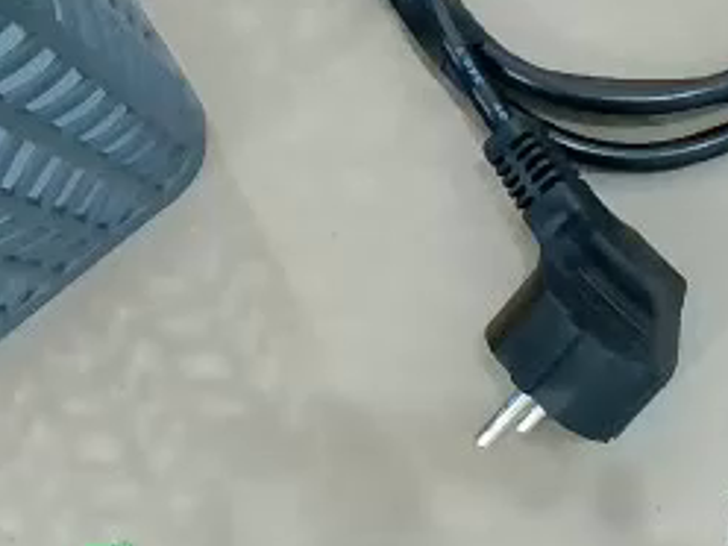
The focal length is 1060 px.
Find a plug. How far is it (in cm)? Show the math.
Pixel: (585, 341)
Endpoints: (524, 285), (685, 288)
Apparent size = √((685 - 524)² + (288 - 285)²) = 161 px
Actual size ≈ 3.4 cm
Depth = focal length · actual size / apparent size = 1060 · 3.4 / 161 = 22.4 cm
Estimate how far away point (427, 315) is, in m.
0.246
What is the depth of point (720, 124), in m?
0.239
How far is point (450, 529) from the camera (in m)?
0.238
